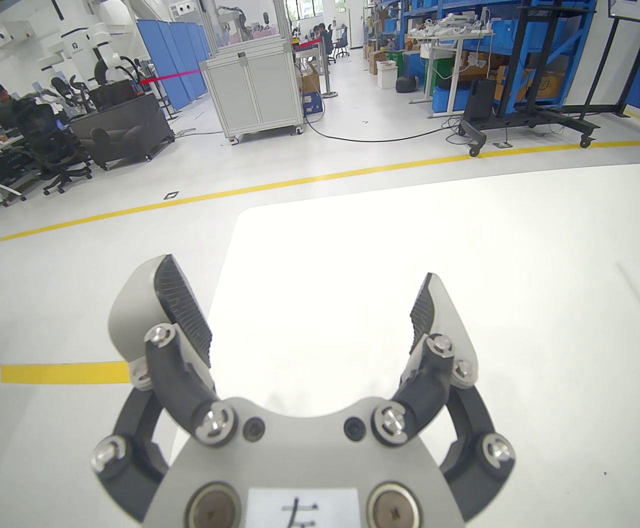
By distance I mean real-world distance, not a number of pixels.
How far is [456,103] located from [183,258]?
3.107 metres

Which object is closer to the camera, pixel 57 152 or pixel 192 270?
pixel 192 270

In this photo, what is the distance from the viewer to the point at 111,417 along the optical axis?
0.951 meters

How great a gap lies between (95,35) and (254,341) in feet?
13.732

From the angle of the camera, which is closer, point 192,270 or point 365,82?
point 192,270

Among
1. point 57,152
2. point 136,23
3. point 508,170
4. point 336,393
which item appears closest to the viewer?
point 336,393

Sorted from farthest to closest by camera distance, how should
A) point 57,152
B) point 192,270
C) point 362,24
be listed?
point 362,24
point 57,152
point 192,270

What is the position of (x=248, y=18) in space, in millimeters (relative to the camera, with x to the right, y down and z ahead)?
(-674, -2641, 2389)

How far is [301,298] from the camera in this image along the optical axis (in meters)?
0.300

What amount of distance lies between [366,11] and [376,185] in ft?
21.964

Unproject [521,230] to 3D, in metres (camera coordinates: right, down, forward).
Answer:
(0.297, -0.048, 0.323)

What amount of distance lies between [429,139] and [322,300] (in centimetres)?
252.4

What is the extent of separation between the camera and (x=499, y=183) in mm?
401

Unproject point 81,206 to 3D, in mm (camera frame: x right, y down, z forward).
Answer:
(-2582, -656, 2539)

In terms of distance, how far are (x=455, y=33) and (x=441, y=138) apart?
103.1cm

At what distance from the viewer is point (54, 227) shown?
91.24 inches

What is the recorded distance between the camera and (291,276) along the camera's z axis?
1.071ft

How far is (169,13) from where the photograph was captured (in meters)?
5.367

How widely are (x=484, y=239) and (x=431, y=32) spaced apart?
3234 millimetres

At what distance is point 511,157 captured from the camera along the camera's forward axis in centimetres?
177.6

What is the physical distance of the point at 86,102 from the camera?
286.9 centimetres

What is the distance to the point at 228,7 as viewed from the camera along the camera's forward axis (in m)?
2.245

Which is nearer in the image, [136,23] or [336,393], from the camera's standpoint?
[336,393]
